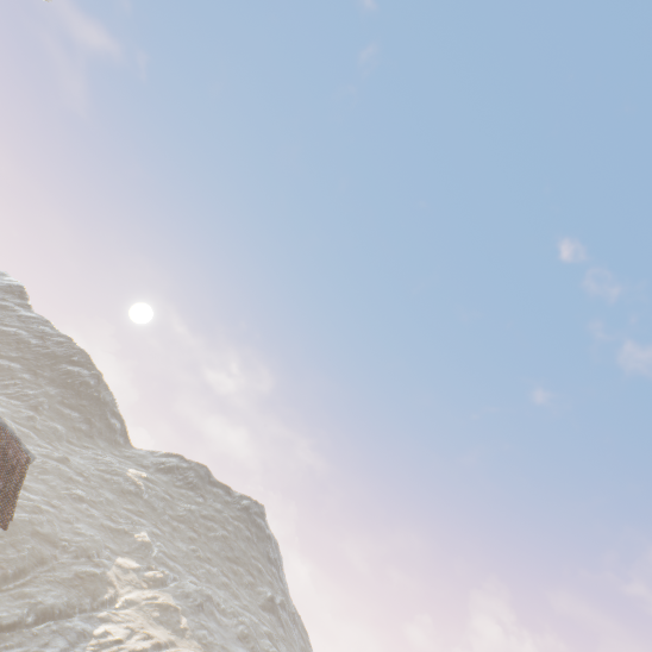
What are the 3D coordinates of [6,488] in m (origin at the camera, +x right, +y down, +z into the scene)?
(-15.92, 8.17, 19.07)

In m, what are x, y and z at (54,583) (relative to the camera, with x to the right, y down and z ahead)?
(-29.51, 28.15, 40.89)

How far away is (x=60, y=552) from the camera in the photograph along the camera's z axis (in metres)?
47.1

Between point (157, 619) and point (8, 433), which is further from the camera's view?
point (157, 619)

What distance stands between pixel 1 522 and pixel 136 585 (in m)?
44.6

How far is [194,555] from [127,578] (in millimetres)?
28367

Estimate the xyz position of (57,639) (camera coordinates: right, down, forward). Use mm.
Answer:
(-24624, 28938, 34306)

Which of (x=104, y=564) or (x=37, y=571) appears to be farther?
(x=104, y=564)

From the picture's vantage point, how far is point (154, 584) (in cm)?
5572

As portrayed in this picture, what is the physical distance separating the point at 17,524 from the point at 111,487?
35.7 meters

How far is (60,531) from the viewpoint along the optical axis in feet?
168

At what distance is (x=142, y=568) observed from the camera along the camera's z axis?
5804cm

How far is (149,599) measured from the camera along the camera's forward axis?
50953 millimetres

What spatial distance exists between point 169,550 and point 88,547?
76.1 ft

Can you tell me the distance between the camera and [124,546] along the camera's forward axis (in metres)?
61.5

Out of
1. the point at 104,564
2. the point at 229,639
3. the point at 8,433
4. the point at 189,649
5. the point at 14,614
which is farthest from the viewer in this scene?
the point at 229,639

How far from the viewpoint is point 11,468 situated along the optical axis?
1949cm

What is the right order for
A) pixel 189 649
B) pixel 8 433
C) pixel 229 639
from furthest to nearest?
pixel 229 639
pixel 189 649
pixel 8 433

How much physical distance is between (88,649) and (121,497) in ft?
155

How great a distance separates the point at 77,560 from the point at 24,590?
11.4 metres

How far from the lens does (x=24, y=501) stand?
167 ft

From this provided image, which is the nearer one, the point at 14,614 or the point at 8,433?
the point at 8,433

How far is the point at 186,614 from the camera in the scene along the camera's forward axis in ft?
174
